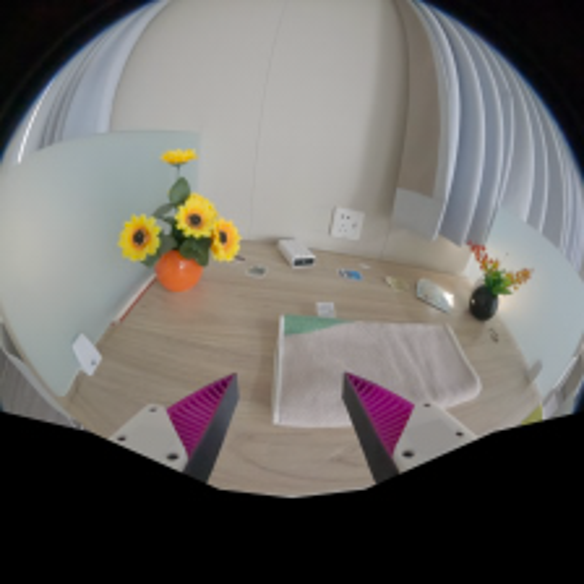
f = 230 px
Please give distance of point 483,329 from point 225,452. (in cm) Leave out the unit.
66.2
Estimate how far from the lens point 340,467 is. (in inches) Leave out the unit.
7.9
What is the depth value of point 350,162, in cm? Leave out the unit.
53.2
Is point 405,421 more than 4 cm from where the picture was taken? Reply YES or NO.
YES
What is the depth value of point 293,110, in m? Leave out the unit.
0.452
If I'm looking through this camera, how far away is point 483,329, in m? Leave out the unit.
0.454
